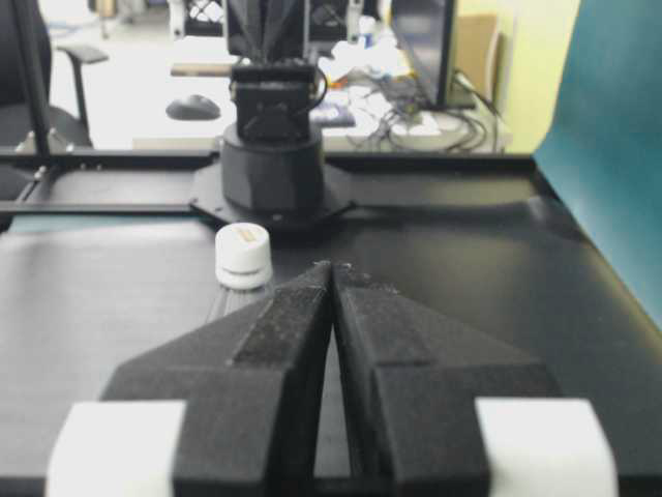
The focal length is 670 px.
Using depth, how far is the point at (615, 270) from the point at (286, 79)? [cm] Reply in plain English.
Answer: Straight-line distance, the point at (615, 270) to the point at (286, 79): 42.3 cm.
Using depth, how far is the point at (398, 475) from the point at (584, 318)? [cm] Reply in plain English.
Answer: Straight-line distance, the point at (398, 475) to the point at (584, 318): 63.4 cm.
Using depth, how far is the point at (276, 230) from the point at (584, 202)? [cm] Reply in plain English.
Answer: Straight-line distance, the point at (276, 230) to the point at (584, 202): 39.8 cm.
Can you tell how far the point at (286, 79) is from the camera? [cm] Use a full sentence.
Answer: The camera is separated from the point at (286, 79) by 70.7 cm.
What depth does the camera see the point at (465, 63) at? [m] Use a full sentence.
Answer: In camera coordinates, the point at (465, 63) has a depth of 2.548 m.
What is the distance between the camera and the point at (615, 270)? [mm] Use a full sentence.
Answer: Seen from the camera, the point at (615, 270) lies at a depth of 756 mm.
